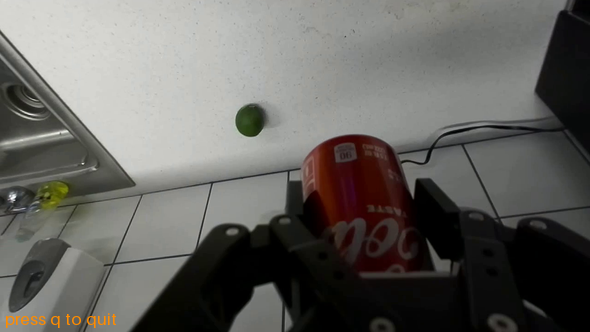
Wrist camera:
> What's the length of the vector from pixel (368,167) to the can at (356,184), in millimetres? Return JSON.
{"value_mm": 12}
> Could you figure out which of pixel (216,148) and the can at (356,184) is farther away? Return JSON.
{"value": "pixel (216,148)"}
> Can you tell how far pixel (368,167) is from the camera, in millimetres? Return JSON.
{"value_mm": 155}
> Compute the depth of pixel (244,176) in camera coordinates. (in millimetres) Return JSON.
{"value_mm": 848}
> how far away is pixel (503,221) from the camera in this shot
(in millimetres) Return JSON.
{"value_mm": 622}
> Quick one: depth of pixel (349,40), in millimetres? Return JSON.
{"value_mm": 589}
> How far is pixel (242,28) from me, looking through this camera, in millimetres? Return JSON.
{"value_mm": 575}
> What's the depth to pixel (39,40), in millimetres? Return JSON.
{"value_mm": 591}
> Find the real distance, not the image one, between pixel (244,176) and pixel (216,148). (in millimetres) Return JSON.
{"value_mm": 113}
